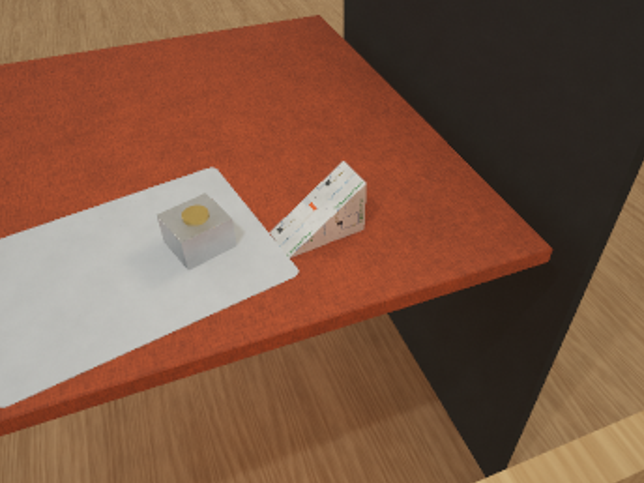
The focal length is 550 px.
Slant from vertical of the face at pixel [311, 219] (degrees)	56 degrees
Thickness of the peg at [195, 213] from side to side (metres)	0.035 m
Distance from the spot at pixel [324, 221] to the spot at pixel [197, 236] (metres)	0.165 m
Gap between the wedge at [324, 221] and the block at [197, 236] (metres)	0.050 m
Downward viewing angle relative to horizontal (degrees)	43 degrees
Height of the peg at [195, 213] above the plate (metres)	0.006 m
